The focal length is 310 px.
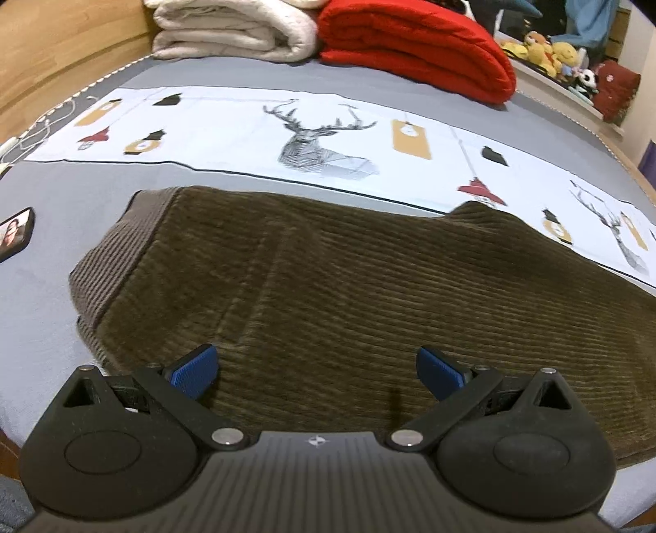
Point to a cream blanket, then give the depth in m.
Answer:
(233, 29), 0.636 m

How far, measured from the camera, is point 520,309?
0.235 meters

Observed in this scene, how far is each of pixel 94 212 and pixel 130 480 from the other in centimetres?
33.7

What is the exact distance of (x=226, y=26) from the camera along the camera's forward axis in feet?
2.055

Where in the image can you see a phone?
(14, 238)

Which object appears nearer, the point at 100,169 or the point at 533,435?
the point at 533,435

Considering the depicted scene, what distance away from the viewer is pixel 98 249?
16.4 centimetres

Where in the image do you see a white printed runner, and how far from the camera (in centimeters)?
[230,131], 39.5 centimeters

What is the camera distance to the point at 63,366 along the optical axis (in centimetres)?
16.8

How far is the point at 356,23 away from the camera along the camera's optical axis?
1.934 ft

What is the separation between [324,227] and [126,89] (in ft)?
2.253

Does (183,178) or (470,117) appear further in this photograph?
(470,117)

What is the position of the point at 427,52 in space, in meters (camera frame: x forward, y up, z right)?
(0.622, 0.595, 0.290)

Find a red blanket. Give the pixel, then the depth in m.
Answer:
(414,53), 0.637 m

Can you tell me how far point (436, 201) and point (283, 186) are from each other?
17.8cm

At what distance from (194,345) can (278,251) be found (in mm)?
88

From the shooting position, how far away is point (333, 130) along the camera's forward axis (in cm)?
42.0

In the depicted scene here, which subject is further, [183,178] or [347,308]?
[183,178]

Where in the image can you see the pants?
(369, 311)

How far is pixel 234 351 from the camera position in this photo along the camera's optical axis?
6.69 inches

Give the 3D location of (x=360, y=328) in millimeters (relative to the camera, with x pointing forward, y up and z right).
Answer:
(206, -37, 28)

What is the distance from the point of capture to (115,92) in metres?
0.519

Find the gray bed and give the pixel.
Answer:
[53,303]
